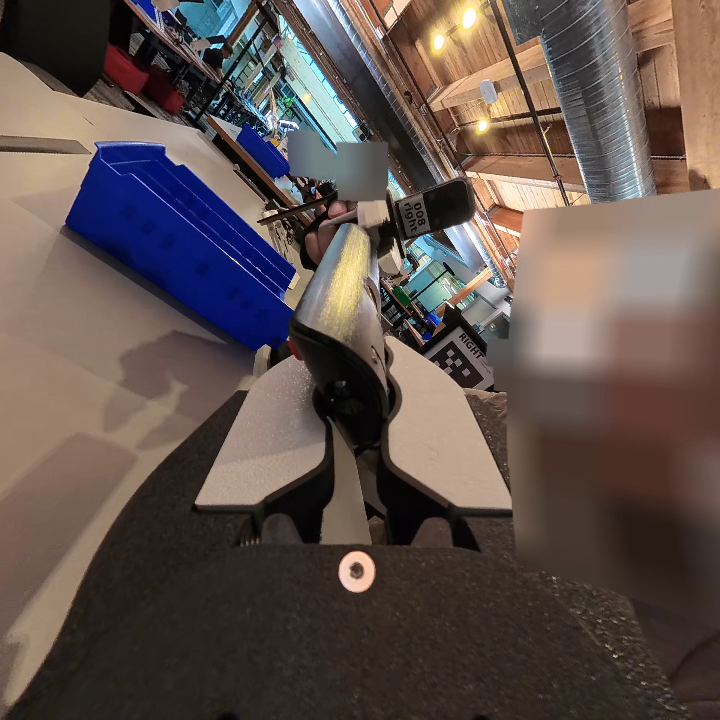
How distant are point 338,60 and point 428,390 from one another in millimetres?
6623

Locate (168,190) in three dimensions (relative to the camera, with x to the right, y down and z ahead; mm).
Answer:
(-315, -278, 495)

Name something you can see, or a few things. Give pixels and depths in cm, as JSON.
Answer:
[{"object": "blue plastic bin", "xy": [175, 241], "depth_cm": 36.6}, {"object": "smooth grey bench", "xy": [78, 370], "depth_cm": 25.0}]

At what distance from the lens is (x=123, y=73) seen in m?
3.115

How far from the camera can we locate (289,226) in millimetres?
1580

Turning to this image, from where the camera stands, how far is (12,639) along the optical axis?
0.144 metres

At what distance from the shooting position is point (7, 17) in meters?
0.745

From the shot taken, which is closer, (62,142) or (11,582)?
(11,582)

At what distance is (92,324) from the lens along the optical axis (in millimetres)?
289

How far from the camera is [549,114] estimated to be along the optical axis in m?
3.473

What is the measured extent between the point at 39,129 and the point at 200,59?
18.580 feet

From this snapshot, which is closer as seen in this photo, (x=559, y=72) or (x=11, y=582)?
(x=11, y=582)

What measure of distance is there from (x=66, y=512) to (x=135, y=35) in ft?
18.884

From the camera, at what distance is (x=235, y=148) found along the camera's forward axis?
1569 mm

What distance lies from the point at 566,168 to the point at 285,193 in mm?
3603

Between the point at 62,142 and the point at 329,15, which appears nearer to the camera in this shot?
the point at 62,142

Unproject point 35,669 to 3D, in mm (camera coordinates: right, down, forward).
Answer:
(-154, 147, 143)

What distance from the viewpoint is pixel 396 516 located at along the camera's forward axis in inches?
2.97
